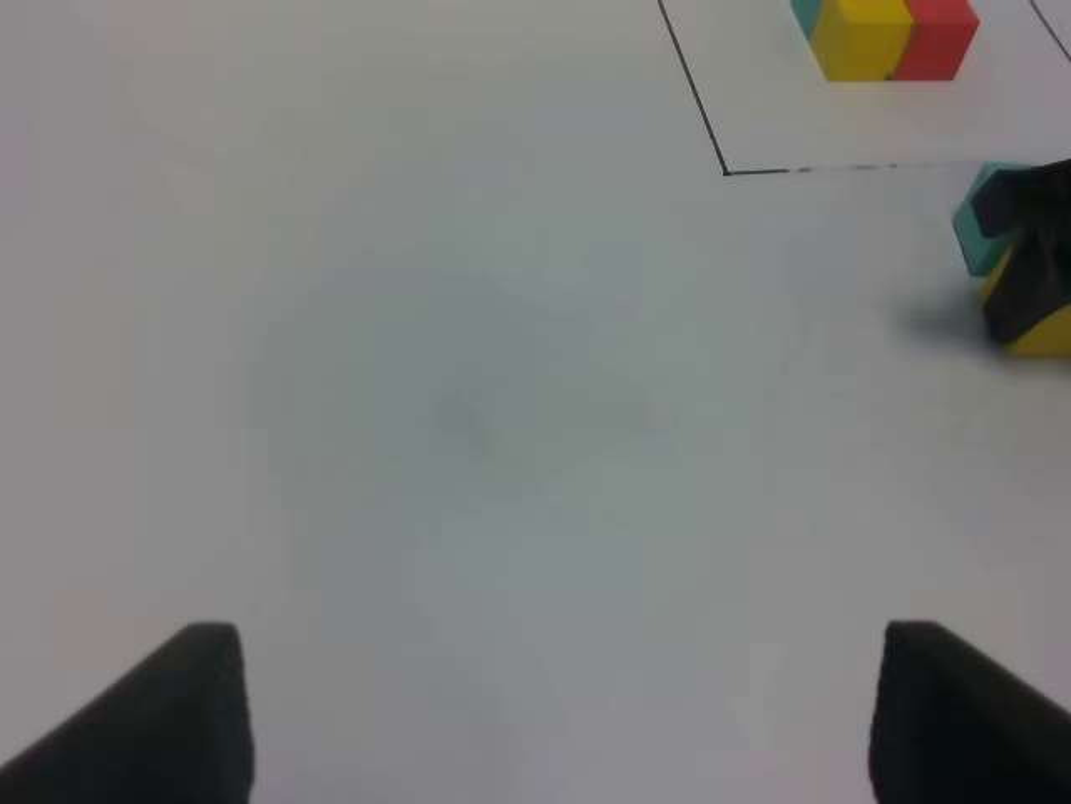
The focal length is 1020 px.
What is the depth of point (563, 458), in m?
0.411
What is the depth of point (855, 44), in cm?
55.7
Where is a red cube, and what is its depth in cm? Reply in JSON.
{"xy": [946, 24], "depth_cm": 55.0}
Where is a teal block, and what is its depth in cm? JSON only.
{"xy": [983, 252], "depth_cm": 48.0}
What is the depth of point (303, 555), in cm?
37.8
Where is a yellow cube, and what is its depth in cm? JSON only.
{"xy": [860, 37], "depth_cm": 55.4}
